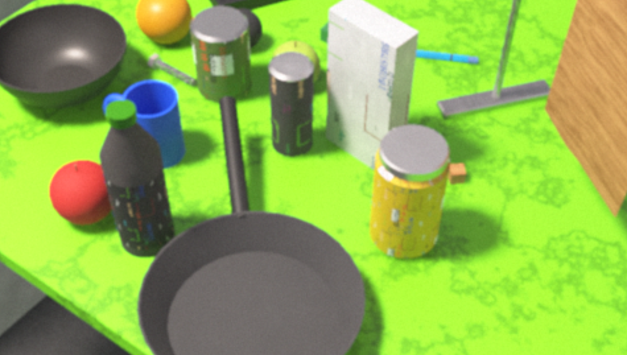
For my depth test, please say which of the can at pixel [222, 53] and the bottle at pixel [136, 182] is the farther object. can
Depth of the bowl at pixel [56, 54] from the viewer in millimeters? 1249
Tell me how far it is between the can at pixel [222, 53] and the spot at pixel [114, 350]. (in millimeters) 837
distance camera the spot at pixel [625, 16]
(in millimeters) 853
Let me know the depth of the spot at pixel [296, 151]. (in millimeters) 1117
